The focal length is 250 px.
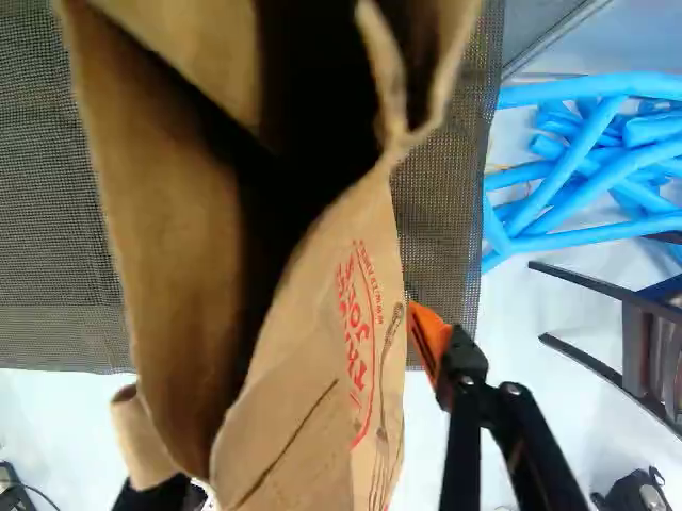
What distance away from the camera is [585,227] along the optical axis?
3.242 ft

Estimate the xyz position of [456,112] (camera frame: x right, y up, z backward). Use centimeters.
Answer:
(13.0, 19.1, -31.4)

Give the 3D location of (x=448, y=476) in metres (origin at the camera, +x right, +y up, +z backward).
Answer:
(0.032, -0.070, -0.083)

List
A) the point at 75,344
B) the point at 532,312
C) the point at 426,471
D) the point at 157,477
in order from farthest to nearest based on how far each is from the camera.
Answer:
the point at 426,471
the point at 532,312
the point at 75,344
the point at 157,477

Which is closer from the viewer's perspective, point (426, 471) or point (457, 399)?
point (457, 399)

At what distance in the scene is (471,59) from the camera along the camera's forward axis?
0.30 meters

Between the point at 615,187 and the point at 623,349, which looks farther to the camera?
the point at 615,187

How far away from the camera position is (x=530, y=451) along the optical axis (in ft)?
0.30

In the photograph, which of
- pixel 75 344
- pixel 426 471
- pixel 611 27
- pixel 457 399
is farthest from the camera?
pixel 426 471

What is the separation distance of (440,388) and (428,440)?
1.41m

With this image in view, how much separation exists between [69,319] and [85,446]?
1543mm

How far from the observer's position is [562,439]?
1.25m

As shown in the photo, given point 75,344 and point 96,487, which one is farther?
point 96,487

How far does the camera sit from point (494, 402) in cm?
11.4

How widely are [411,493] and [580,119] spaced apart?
181.8 cm

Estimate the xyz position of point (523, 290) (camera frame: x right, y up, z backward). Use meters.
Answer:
(0.716, -0.101, -1.057)

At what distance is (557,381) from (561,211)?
83.5cm

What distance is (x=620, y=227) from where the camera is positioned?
80.7 cm

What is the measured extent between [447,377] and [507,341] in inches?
47.60

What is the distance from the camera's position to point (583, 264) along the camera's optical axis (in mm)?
1030

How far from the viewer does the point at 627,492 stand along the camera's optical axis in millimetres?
1306

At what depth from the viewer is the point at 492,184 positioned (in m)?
0.89

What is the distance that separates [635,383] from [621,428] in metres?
0.91
